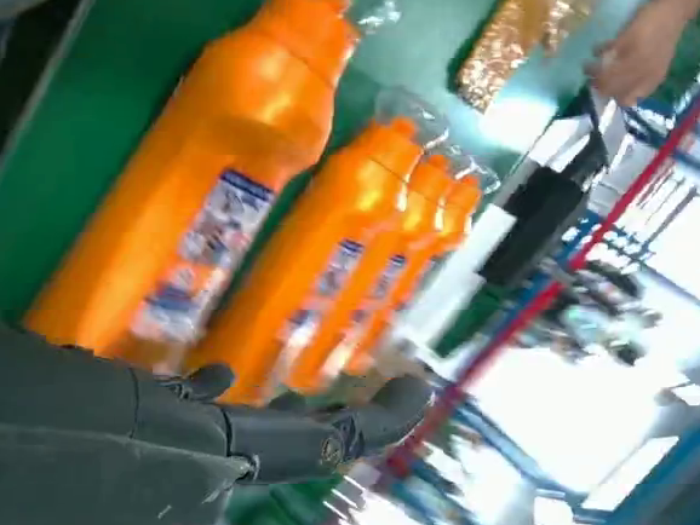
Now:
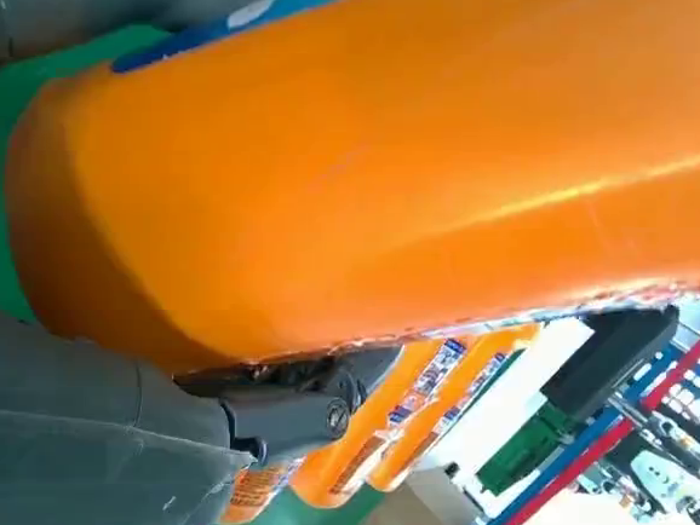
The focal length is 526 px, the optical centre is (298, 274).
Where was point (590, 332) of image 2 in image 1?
[513, 218]
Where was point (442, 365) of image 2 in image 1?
[392, 277]
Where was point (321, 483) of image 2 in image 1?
[308, 376]
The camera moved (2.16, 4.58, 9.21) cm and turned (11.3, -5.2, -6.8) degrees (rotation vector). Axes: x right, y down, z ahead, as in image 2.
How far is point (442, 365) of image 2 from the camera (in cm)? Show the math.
In image 1: (392, 277)
Lens distortion: small
Corrected for the turn = (392, 277) rotated by (-11.3, 5.2, 6.8) degrees = (438, 398)
Disparity in y = 398 − 365 = 33 px
Pixels from centre = 398 − 274 = 124 px
Depth = (focal length × move down − pixels from centre × move ahead) ÷ disparity = (526 × 4.58 − 124 × 9.21) ÷ 33 = (2409.08 − 1142.04) ÷ 33 = 1267.04 ÷ 33 = 38.4 cm
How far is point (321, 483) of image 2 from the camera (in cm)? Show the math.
In image 1: (308, 376)
Lens distortion: small
Corrected for the turn = (308, 376) rotated by (-11.3, 5.2, 6.8) degrees = (339, 494)
Disparity in x = 339 − 321 = 18 px
Pixels from centre = 339 − 298 = 41 px
Depth = (focal length × move right − pixels from centre × move ahead) ÷ disparity = (526 × 2.16 − 41 × 9.21) ÷ 18 = (1136.16 − 377.61) ÷ 18 = 758.55 ÷ 18 = 42.1 cm
